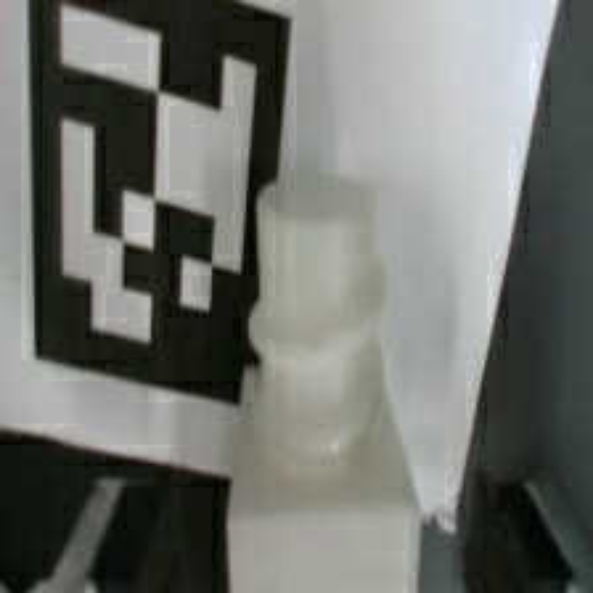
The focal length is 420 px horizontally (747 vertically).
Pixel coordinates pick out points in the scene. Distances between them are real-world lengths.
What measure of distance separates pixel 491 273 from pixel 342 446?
0.047 m

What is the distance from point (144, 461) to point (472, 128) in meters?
0.083

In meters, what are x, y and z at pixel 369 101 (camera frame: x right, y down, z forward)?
(0.014, -0.021, 0.084)

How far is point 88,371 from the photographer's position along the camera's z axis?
0.302 ft

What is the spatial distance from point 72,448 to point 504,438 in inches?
3.96

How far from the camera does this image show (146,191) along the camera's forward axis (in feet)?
0.279

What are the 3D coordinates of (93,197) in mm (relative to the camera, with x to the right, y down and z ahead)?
(-42, -11, 85)

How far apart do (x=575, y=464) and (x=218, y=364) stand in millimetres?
87

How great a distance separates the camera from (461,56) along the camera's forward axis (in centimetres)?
8.3

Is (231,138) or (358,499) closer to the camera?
(358,499)

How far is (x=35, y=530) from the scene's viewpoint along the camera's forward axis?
100mm

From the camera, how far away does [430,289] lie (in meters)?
0.092

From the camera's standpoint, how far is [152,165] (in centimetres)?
8.4

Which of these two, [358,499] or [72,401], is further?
[72,401]

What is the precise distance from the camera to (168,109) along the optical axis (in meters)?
0.082

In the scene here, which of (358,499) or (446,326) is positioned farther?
(446,326)

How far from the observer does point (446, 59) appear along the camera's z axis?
8.3 centimetres

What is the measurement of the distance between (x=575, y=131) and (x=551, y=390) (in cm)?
3.4

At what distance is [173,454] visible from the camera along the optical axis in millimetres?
97

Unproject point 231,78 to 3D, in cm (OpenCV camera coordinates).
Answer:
(-1.3, -2.3, 8.2)
